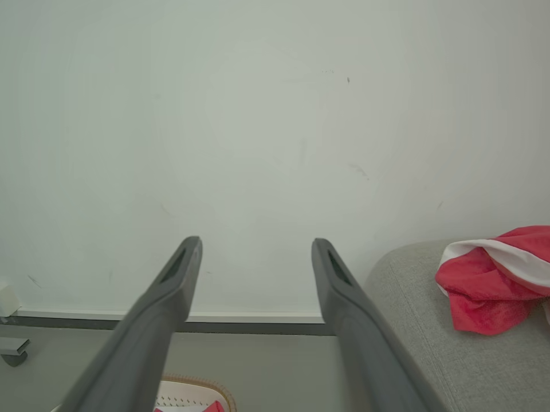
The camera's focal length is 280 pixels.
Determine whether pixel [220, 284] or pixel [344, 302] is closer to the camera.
pixel [344, 302]
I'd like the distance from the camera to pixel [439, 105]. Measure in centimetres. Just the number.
51.2
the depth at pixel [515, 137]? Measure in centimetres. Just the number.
51.8
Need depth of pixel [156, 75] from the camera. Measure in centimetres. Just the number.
53.4
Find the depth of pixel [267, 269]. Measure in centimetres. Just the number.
66.5
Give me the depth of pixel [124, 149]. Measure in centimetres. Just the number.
58.9
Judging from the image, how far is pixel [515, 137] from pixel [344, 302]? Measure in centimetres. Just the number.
62.2
